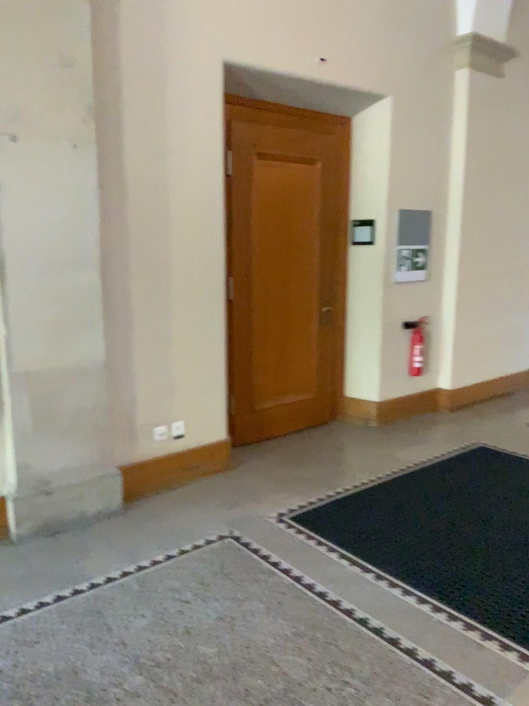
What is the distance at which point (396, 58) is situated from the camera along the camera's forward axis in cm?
452

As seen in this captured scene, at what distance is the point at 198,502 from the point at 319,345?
1.87 metres

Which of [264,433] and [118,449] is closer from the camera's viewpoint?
[118,449]

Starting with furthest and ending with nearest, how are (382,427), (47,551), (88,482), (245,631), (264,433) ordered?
(382,427), (264,433), (88,482), (47,551), (245,631)

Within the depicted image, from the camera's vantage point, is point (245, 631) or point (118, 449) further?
point (118, 449)

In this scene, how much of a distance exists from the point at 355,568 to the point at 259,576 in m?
0.46

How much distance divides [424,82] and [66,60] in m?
3.00

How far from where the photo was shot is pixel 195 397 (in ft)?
12.6

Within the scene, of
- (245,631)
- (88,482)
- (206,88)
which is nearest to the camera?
(245,631)

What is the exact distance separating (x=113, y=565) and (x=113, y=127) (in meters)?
2.29

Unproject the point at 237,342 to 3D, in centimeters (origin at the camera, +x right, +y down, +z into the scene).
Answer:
(-20, -2, 436)

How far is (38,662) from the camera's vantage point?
7.21ft

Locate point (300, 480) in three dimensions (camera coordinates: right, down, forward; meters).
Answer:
(0.24, 0.88, 3.85)

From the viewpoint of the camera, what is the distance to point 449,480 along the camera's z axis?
12.6 ft

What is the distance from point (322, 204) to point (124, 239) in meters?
1.89

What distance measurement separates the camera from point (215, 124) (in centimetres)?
363

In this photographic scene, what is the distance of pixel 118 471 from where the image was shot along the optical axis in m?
3.44

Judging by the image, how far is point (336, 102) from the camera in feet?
14.6

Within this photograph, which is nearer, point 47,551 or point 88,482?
point 47,551

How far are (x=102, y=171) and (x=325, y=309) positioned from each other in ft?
7.38

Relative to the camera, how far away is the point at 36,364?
3.04 meters

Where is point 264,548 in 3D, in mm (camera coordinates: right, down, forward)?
(6, 1030, 2984)

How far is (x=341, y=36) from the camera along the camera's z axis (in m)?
4.17
